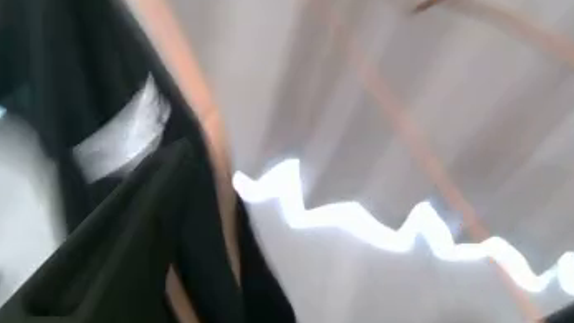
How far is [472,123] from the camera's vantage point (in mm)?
952

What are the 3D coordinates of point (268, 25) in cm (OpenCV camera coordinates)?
(-2.7, -22.0, 87.6)

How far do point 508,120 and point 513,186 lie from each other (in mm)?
197

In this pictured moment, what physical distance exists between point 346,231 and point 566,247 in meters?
0.52

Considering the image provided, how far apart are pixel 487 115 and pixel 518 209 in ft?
0.99

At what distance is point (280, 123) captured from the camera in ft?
3.53

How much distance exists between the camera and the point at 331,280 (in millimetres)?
1183

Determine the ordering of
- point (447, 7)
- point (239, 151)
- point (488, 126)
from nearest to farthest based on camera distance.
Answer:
point (447, 7)
point (488, 126)
point (239, 151)

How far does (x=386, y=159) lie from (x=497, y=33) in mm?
382

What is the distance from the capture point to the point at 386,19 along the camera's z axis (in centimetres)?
81.3

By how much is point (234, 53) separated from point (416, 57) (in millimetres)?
314

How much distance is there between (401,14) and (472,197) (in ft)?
1.63

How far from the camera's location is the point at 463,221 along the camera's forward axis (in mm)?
1185

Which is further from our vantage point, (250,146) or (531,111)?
(250,146)

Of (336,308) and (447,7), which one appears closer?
(447,7)

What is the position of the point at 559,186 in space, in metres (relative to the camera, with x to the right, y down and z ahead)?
(0.549, 0.049, 1.018)

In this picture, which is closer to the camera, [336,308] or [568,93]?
[568,93]

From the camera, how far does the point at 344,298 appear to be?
1.17 m

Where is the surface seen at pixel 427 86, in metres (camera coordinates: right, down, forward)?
(0.244, -0.130, 0.906)

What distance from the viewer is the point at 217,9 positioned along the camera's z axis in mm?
875

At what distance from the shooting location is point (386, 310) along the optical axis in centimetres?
117.3

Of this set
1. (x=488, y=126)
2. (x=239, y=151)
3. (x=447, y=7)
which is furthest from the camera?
(x=239, y=151)

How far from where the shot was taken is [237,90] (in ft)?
3.36
